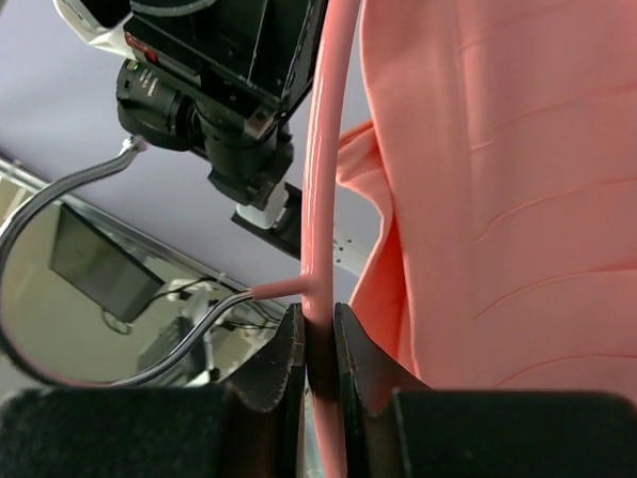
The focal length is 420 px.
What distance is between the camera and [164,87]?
305 mm

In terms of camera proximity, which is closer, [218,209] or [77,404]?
[77,404]

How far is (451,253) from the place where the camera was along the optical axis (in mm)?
197

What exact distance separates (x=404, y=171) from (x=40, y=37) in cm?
80.2

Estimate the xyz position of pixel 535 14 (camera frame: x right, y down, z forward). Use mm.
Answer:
(100, -103, 190)

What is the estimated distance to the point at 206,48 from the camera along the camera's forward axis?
22.7 centimetres

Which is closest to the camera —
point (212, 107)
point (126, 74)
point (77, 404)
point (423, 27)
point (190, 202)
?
point (77, 404)

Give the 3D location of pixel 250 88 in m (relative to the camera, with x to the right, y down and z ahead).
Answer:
(-0.037, -0.082, 0.231)

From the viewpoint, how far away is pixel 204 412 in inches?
1.27

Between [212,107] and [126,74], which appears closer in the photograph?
[212,107]

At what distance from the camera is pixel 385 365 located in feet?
0.270

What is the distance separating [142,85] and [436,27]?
0.217 meters

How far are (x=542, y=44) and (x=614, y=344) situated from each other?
149 millimetres

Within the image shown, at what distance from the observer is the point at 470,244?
20.0 centimetres

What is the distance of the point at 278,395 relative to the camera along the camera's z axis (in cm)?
6.2

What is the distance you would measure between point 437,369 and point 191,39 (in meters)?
0.211

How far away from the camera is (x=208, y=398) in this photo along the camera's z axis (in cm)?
3.3

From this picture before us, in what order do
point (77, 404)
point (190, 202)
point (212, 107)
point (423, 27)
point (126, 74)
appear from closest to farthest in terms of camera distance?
point (77, 404)
point (423, 27)
point (212, 107)
point (126, 74)
point (190, 202)

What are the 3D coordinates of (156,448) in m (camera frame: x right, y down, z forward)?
(-0.012, 0.015, 0.030)

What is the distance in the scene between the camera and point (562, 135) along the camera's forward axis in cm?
20.3

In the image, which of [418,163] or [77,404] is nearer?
[77,404]

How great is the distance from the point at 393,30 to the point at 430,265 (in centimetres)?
10.8

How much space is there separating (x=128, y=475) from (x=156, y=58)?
253 mm
